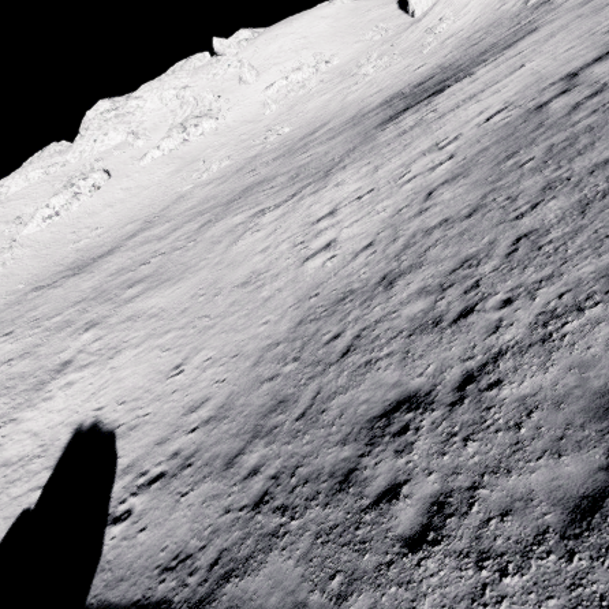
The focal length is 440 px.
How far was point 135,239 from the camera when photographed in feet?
134

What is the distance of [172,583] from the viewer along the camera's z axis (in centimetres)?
887

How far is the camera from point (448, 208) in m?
13.5

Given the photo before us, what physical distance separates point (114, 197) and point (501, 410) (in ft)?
186

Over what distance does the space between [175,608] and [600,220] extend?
11.2 metres

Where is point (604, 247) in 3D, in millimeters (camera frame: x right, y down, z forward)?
(5560, -1039, 7717)

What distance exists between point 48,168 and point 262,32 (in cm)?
3894

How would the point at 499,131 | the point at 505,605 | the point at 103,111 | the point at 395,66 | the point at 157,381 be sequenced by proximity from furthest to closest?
the point at 103,111 → the point at 395,66 → the point at 157,381 → the point at 499,131 → the point at 505,605

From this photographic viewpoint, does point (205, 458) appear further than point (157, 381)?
No

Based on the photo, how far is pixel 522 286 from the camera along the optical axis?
8505 mm

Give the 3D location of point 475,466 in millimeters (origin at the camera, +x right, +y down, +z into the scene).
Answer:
(2558, 2413, 6171)

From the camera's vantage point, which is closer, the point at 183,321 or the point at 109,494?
the point at 109,494

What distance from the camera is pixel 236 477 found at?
10.3 meters

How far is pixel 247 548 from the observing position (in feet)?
26.8

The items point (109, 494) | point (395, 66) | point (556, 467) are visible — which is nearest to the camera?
point (556, 467)

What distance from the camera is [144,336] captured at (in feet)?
72.8

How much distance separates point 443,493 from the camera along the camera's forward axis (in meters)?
6.19

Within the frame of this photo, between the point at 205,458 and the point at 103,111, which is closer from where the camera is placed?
the point at 205,458

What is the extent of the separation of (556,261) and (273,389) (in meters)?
7.82

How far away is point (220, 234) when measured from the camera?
28.4 meters

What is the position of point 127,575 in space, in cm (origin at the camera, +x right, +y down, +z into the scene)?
(-402, 624, 1005)

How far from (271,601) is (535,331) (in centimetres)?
633

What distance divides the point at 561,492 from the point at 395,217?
39.3 feet
